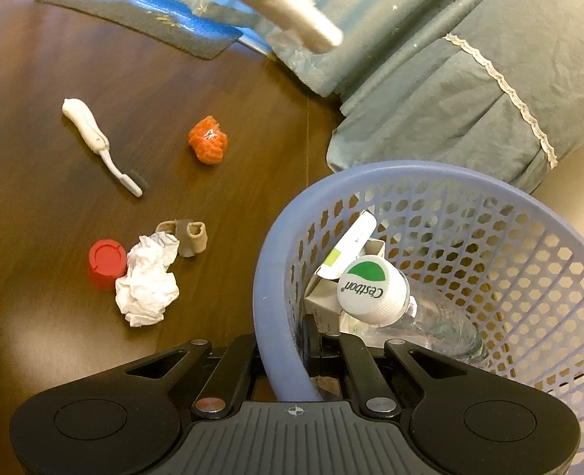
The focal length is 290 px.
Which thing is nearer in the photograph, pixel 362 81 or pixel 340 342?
pixel 340 342

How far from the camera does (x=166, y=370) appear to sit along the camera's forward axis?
2.90 inches

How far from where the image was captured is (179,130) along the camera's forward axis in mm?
396

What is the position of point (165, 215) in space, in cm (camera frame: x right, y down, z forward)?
(-14.0, -2.5, 30.7)

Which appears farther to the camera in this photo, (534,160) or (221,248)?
(534,160)

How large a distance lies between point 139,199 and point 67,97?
8.62 inches

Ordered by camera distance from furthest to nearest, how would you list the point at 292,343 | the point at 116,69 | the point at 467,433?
the point at 116,69 > the point at 292,343 > the point at 467,433

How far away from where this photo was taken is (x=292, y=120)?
0.62 meters

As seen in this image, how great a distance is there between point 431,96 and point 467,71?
9.8 centimetres

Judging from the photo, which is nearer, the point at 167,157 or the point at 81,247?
the point at 81,247

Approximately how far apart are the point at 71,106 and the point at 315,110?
603 mm

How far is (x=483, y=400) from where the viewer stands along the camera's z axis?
49 millimetres

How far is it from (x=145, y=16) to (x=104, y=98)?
45.2 cm

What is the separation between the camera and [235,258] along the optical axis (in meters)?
0.34

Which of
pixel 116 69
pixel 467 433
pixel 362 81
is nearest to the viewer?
pixel 467 433

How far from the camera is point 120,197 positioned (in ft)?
0.92

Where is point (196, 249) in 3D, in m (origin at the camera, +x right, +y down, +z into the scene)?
(-0.097, 0.012, 0.288)

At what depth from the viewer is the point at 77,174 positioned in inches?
10.19

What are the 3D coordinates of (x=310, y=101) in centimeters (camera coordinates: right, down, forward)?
(4.9, -37.8, 75.5)

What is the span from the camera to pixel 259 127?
1.720 ft

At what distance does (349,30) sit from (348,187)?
71.6 cm

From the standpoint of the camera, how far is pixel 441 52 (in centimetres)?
47.5

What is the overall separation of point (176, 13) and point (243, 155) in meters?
0.67
